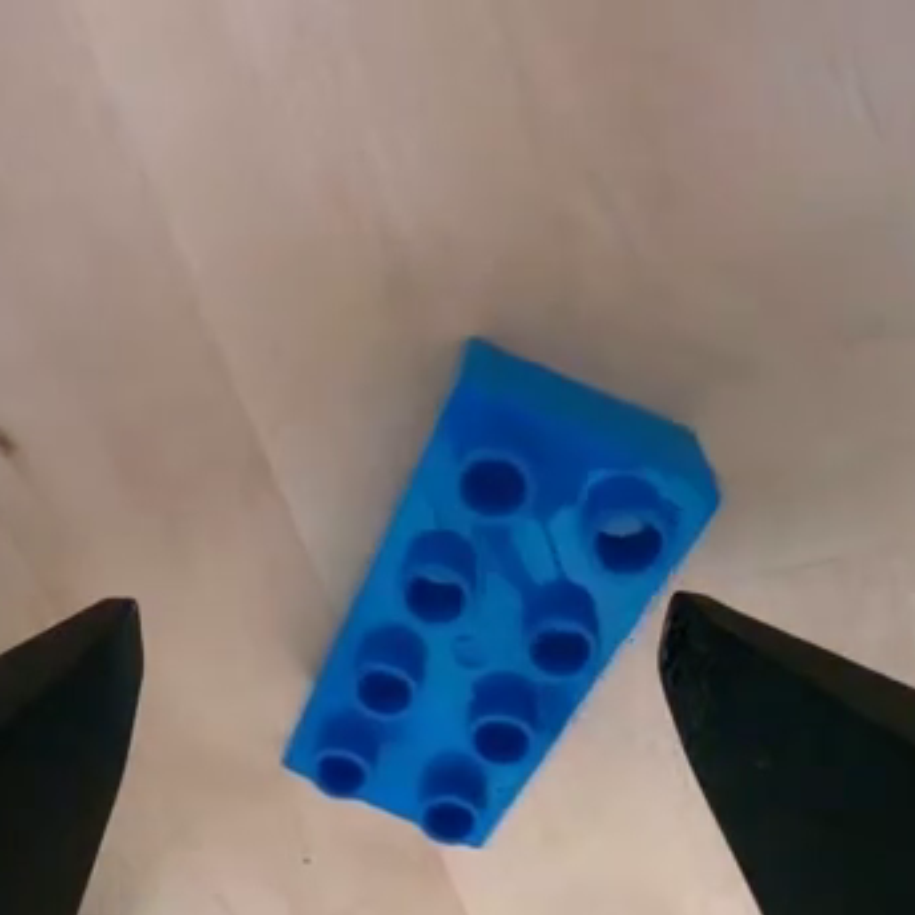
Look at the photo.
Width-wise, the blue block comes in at 0.034 m.
